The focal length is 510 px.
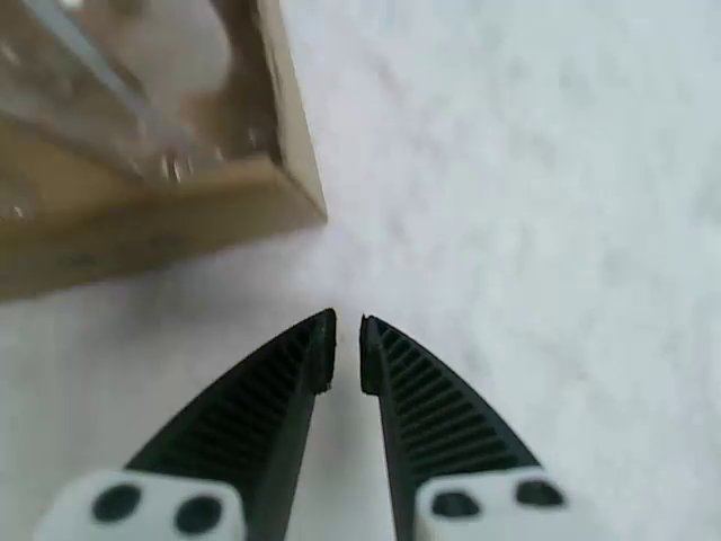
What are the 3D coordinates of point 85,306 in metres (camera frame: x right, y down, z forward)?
(-0.106, 0.013, 0.187)

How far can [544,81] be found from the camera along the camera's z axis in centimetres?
19.2

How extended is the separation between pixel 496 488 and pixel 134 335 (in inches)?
5.87

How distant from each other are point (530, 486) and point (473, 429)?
0.017 m

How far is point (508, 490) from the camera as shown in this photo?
0.258ft

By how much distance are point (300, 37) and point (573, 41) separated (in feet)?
0.350

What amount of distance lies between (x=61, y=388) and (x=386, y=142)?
148mm

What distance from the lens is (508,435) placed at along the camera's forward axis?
0.306 feet

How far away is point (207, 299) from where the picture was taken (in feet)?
0.605

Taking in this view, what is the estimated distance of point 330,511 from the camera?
165 millimetres

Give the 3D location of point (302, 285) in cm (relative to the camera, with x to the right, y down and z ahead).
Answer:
(-2.6, 0.5, 18.2)

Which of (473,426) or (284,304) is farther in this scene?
(284,304)

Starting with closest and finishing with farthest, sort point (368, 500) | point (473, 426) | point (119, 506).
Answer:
1. point (119, 506)
2. point (473, 426)
3. point (368, 500)

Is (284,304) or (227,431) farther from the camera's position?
(284,304)

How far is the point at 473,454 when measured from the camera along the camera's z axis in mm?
90

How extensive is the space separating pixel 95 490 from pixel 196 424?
2.1cm

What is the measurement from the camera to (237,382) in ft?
0.350

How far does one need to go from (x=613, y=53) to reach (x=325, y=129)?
0.369ft

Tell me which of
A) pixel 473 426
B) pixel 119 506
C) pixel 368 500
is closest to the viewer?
pixel 119 506

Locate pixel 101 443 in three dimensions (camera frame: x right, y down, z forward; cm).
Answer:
(-9.4, 5.9, 17.6)

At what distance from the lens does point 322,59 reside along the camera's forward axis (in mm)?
202

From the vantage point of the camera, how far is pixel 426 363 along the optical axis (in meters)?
0.117
